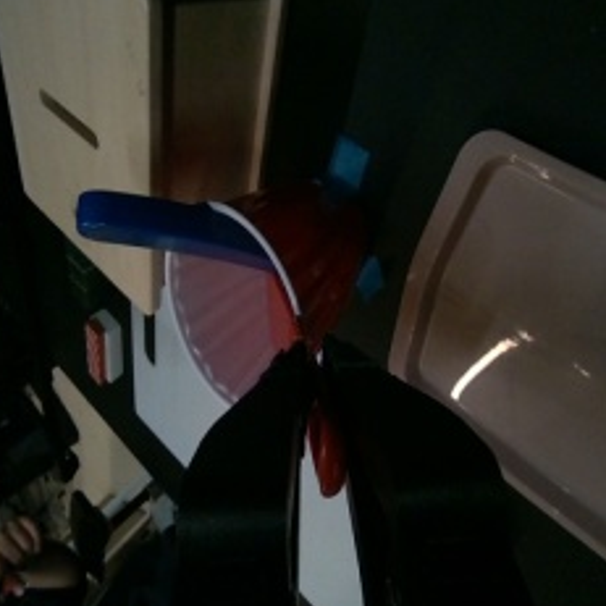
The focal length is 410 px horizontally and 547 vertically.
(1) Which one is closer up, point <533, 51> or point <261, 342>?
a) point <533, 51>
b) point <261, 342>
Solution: a)
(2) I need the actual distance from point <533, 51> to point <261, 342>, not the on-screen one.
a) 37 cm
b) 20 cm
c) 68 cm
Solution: b)
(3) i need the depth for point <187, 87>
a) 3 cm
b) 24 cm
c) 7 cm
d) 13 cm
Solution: b)
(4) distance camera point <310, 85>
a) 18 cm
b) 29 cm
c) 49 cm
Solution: b)
